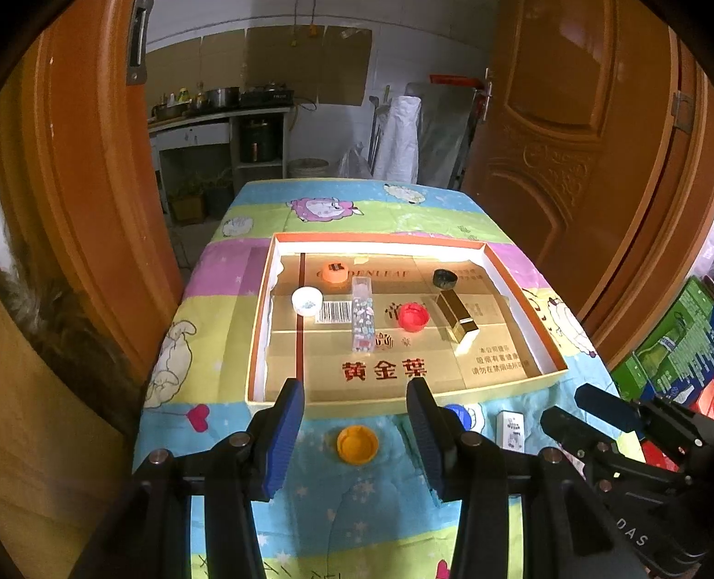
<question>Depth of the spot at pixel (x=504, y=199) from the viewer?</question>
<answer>34.7 inches from the camera.</answer>
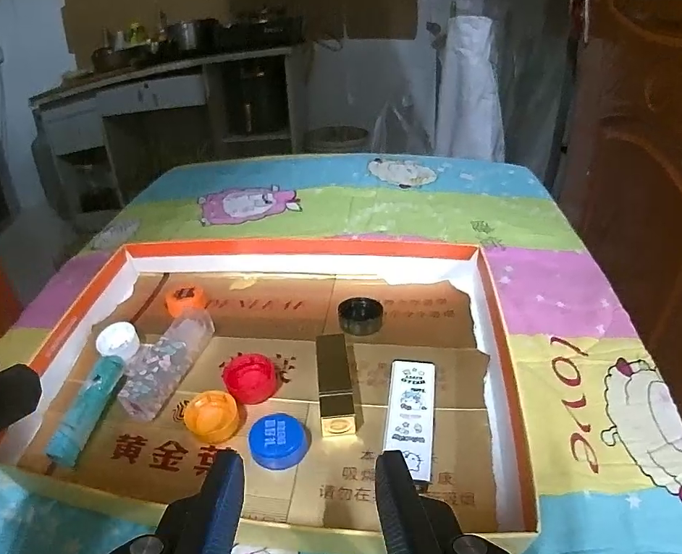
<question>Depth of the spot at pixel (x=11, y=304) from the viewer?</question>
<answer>13.5 inches from the camera.</answer>
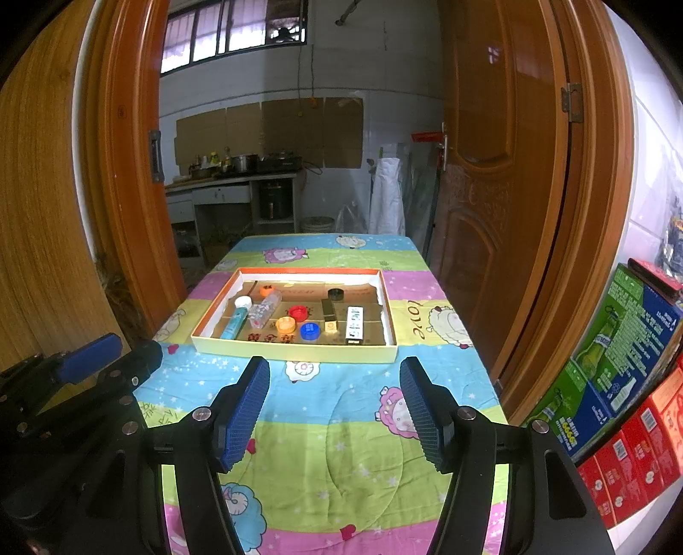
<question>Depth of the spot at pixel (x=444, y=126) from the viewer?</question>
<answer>40.5 inches from the camera.</answer>
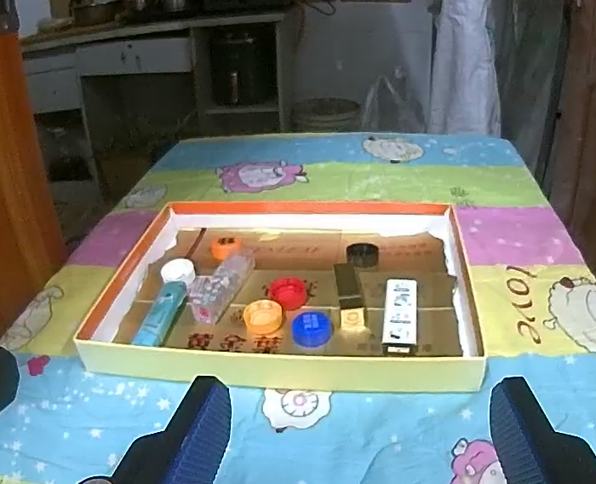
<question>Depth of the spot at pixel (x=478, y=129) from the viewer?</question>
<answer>63.8 inches from the camera.</answer>
